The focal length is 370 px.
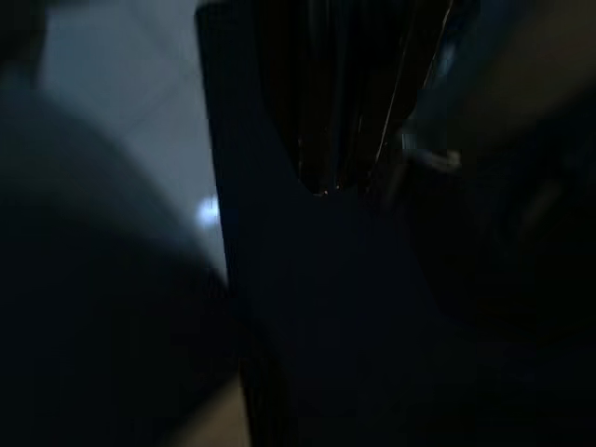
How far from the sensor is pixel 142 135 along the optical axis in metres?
0.82
